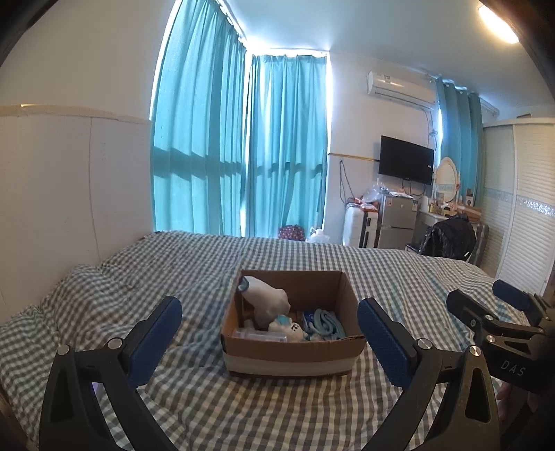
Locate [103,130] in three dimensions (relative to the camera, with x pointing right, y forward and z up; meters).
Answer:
(-0.553, 0.486, 0.359)

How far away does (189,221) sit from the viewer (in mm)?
1285

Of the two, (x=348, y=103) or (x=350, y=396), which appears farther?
(x=348, y=103)

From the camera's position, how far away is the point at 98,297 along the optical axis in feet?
1.209

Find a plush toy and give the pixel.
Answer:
(288, 326)

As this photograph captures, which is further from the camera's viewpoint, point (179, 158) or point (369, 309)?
point (179, 158)

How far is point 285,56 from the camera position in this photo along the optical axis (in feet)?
6.272

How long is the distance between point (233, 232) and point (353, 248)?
1.612m

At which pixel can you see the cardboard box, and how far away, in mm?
[293,350], 267 mm

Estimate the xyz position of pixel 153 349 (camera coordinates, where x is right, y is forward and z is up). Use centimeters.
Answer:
(-5.0, 7.2, -4.8)

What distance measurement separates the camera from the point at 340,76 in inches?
72.57

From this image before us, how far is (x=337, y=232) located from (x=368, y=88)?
1781 mm

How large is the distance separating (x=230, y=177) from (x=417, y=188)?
2100 mm

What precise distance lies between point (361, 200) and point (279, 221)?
1006 millimetres

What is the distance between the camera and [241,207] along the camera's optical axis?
247.7cm

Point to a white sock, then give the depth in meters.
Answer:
(269,300), 0.377 meters

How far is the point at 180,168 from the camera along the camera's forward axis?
113.8 cm

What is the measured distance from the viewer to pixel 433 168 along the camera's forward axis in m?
1.872

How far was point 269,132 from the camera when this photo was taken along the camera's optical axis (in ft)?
7.411

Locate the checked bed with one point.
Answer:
(399, 278)

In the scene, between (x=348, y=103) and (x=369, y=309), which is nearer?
(x=369, y=309)
